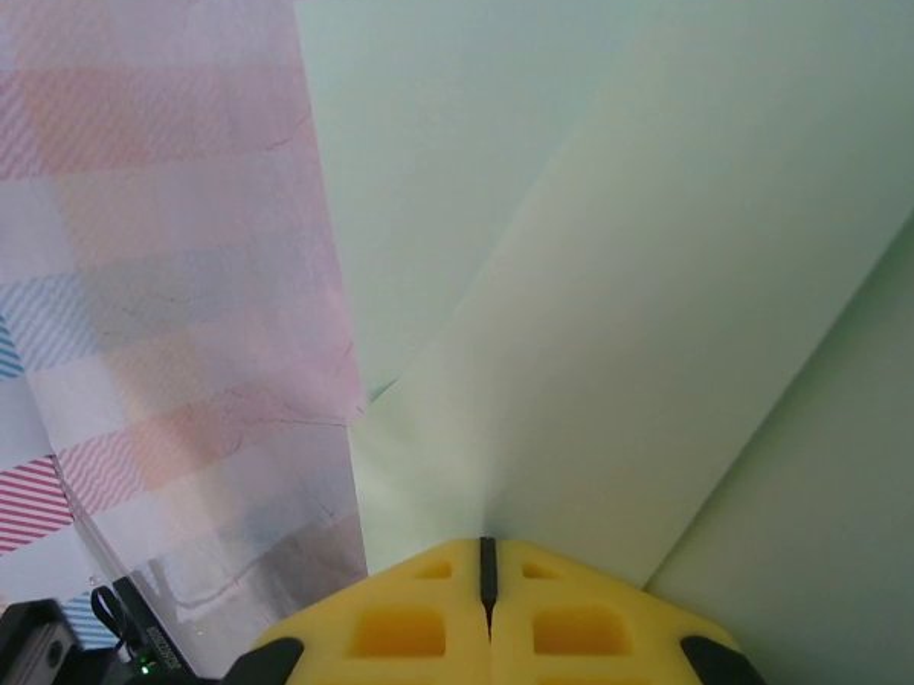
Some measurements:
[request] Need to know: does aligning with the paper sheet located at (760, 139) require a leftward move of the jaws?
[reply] Nope.
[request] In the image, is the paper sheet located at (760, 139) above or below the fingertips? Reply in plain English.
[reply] The paper sheet located at (760, 139) appears above the fingertips in the image.
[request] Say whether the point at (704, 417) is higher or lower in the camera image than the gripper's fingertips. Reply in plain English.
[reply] The point at (704, 417) is higher in the camera image.
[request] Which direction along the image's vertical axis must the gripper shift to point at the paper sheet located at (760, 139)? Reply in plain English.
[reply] Up, as the camera sees it.
